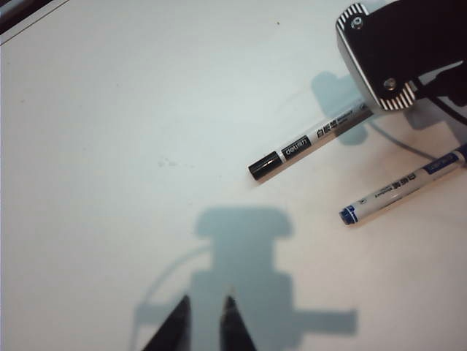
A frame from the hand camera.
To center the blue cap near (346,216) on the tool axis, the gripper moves 10.2 cm to the right and 9.5 cm down.
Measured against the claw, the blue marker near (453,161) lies right.
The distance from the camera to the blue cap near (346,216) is 29.5 cm.
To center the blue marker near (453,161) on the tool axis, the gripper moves 19.2 cm to the right and 4.8 cm down.
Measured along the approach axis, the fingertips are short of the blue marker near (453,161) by 19.5 cm.
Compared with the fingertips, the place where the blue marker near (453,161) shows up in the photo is higher.
